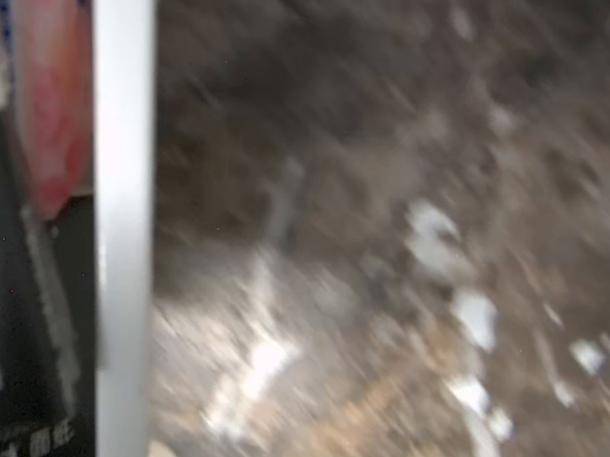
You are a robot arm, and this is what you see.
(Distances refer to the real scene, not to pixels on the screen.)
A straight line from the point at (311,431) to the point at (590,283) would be 0.07 meters long.
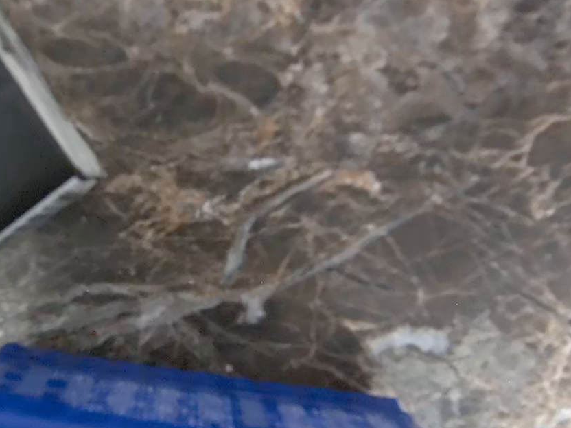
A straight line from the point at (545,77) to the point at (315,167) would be 0.04 meters long.
